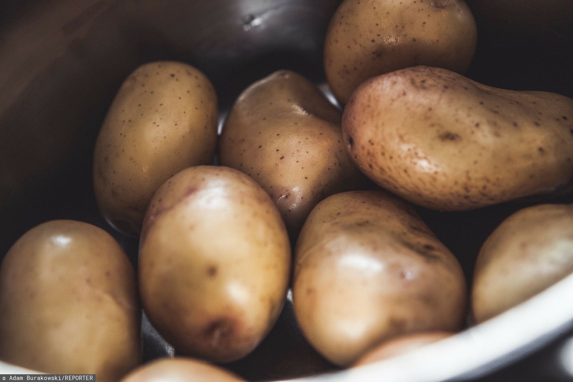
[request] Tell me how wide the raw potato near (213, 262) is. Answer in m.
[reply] 0.055m or so.
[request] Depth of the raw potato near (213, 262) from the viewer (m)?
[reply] It's about 0.202m away.
